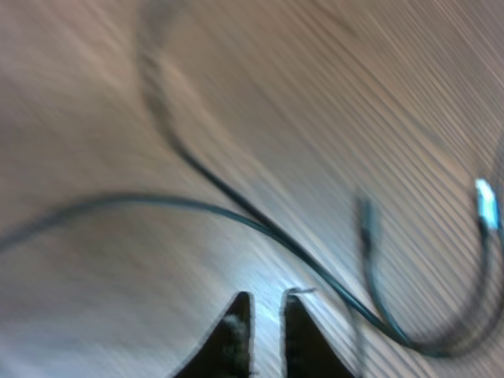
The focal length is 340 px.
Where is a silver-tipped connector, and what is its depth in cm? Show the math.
Location: (486, 200)
Edge pixels: (484, 180), (490, 229)
Apparent size = √((490 - 484)² + (229 - 180)²) = 49 px
Physical size ≈ 3.8 cm
Distance from the camera = focal length · physical size / apparent size = 340 · 3.8 / 49 = 26.4 cm
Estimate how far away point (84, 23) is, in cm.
19.9
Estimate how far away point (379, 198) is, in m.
0.239
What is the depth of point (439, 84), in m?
0.264
